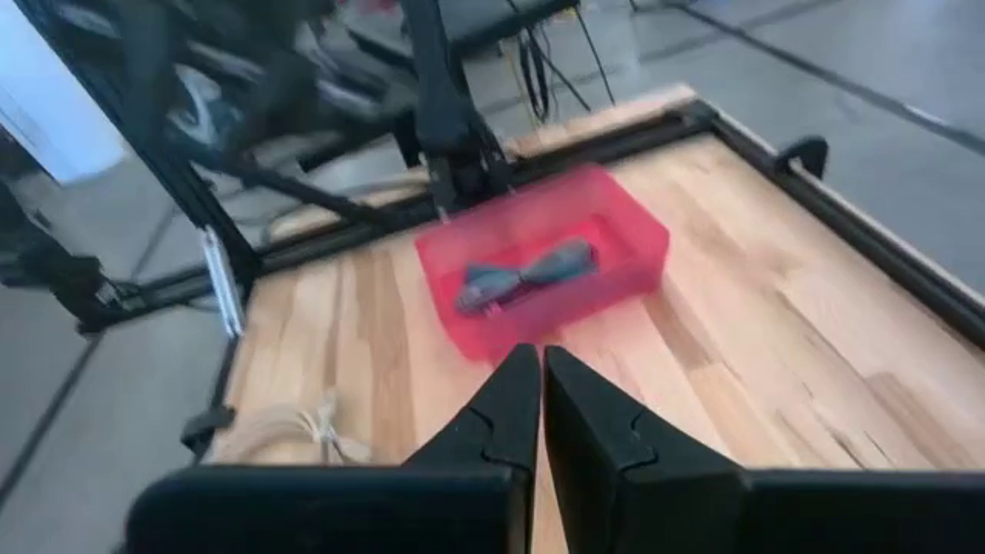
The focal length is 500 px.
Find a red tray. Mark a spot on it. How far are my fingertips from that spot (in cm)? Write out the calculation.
Where the fingertips would meet: at (541, 364), depth: about 10.9 cm
Red tray: at (576, 206), depth: about 66.2 cm
Ahead = object depth - fingertip depth = 66.2 - 10.9 = 55.3 cm
Right of the fingertips: about 10.0 cm
Down from the fingertips: about -11.4 cm
Distance = sqrt(ahead^2 + right^2 + down^2) = sqrt(55.3^2 + 10.0^2 + (-11.4)^2) = 57.3 cm
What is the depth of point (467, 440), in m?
0.065
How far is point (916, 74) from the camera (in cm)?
234.7
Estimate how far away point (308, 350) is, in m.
0.623
